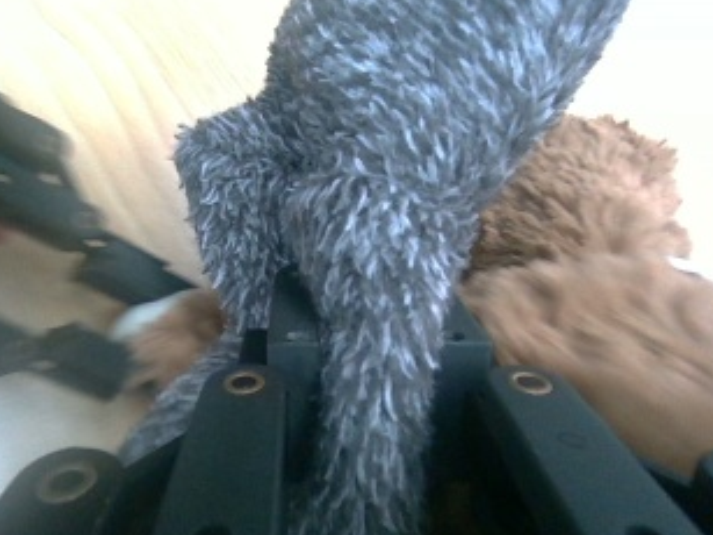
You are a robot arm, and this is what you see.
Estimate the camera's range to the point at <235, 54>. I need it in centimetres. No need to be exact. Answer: 23 cm, roughly.
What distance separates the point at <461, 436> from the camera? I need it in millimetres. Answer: Maybe 81 mm.
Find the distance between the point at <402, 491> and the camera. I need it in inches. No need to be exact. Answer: Estimated at 3 in.
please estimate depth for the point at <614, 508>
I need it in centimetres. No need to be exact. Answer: Estimated at 5 cm.
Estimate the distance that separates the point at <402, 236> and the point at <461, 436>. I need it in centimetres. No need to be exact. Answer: Around 3 cm, point to point.
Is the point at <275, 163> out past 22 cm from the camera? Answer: No
